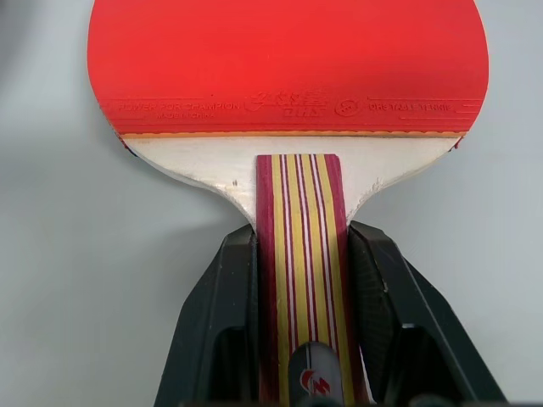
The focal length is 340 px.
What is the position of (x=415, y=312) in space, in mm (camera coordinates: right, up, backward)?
(27, -20, -60)

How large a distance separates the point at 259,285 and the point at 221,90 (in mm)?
60

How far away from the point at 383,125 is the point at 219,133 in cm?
5.1

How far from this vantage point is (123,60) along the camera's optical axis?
10.0cm

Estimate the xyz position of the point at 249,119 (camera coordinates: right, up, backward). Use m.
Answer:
(-0.005, 0.025, -0.100)

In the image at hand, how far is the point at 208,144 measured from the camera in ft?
0.32

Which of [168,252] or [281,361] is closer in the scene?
[281,361]

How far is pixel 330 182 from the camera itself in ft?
0.30

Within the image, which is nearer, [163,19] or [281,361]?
[281,361]

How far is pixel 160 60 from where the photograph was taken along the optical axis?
0.10m

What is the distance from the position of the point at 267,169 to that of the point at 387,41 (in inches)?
2.39

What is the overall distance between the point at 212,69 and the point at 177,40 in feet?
0.05

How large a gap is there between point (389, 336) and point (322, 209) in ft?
0.12

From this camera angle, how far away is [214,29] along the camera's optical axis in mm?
103

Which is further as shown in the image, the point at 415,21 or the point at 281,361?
the point at 415,21

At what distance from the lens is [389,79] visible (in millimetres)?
106

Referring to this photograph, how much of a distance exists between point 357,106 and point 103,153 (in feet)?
0.29

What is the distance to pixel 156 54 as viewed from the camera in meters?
0.10

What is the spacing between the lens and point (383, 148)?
0.335 feet

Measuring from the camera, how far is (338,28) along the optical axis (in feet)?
0.35

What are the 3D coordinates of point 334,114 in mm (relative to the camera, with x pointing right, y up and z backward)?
(21, 28, -103)
